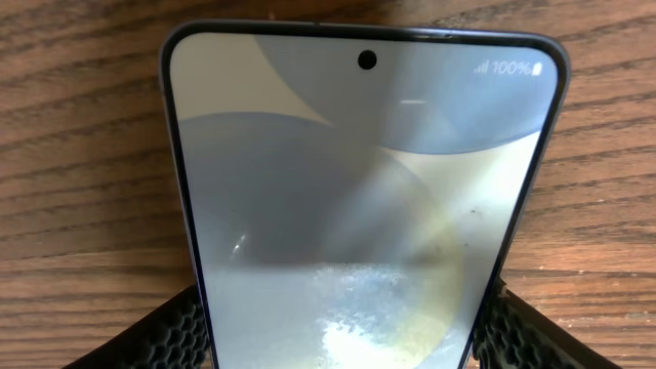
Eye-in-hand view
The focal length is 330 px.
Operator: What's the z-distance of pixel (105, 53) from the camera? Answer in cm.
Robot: 6.8 centimetres
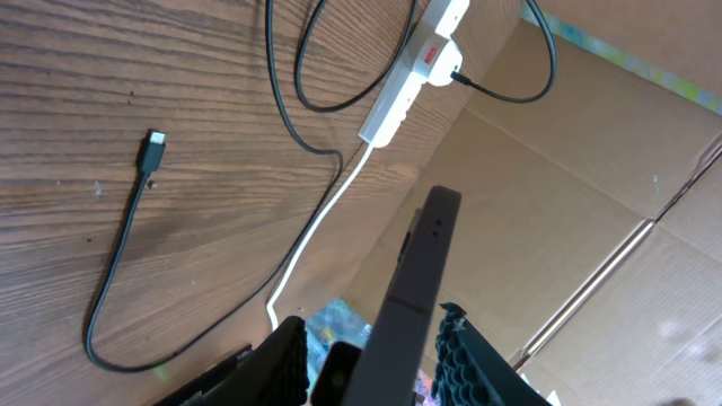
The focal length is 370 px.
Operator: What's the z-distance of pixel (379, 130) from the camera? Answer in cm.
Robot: 45.9 centimetres
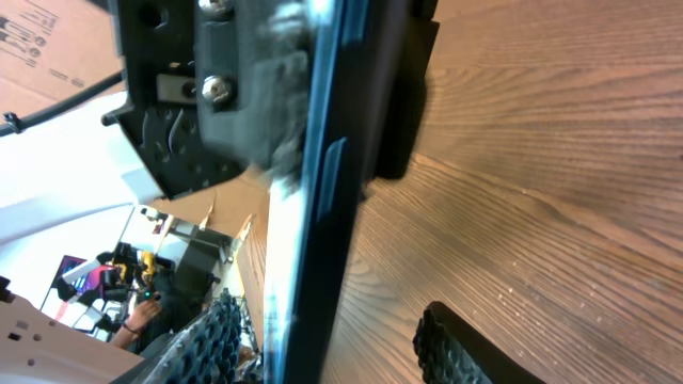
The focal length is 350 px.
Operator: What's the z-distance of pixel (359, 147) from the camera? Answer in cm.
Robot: 6.9 centimetres
